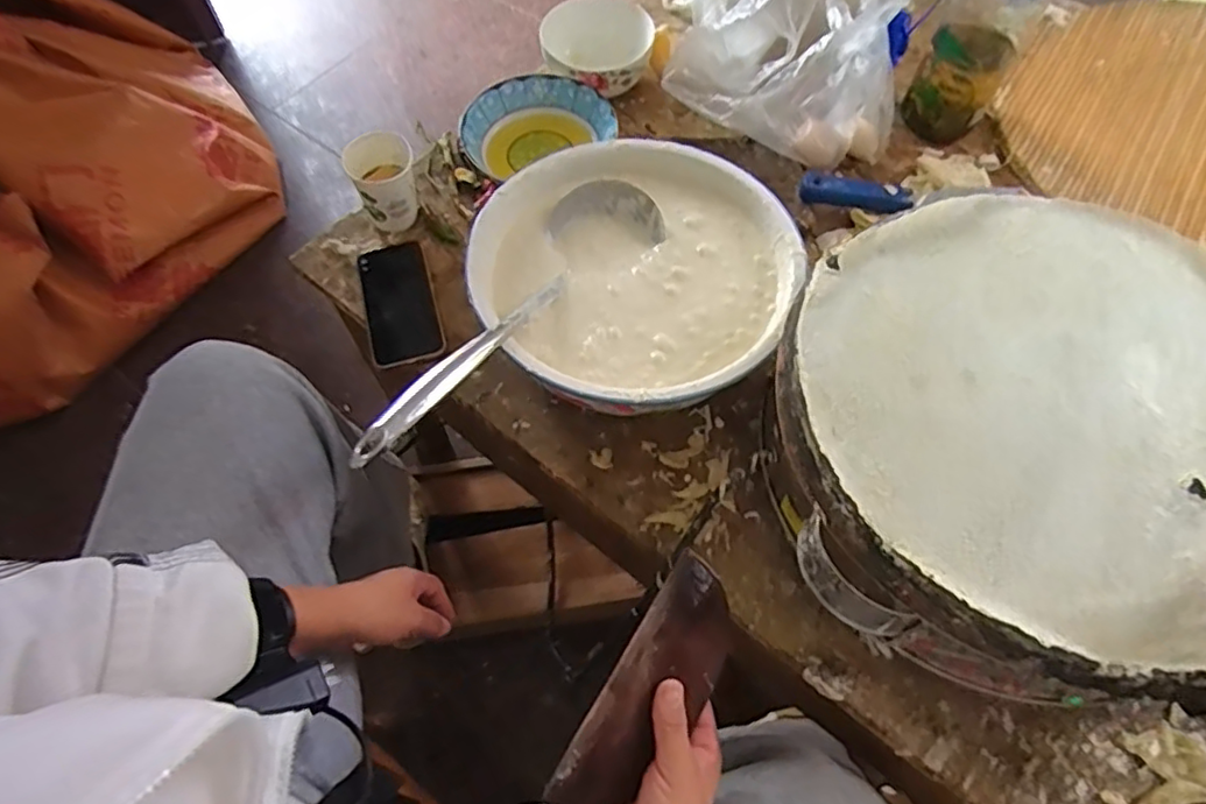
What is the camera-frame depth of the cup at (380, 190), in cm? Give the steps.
Edges: (361, 134), (412, 226)
Physical span parallel to the image plane ≈ 11.3 cm
Apparent span = √((412 - 361)² + (226 - 134)²) = 105 px
Focal length ≈ 690 px
Depth = focal length × physical span / apparent span = 690 × 11.3 / 105 = 74.3 cm
